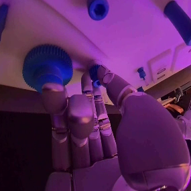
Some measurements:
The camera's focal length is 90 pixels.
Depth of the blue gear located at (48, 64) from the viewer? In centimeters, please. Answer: Roughly 8.8 centimeters.
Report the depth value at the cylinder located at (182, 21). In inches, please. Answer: Approximately 1.6 inches.
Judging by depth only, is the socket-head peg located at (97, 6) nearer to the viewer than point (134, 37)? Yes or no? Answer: Yes.
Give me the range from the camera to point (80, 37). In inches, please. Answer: It's 3.5 inches away.
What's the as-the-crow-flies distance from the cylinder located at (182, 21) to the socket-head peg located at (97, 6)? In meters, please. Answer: 0.068 meters
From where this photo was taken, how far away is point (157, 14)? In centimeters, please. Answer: Somewhere near 6.2 centimeters.
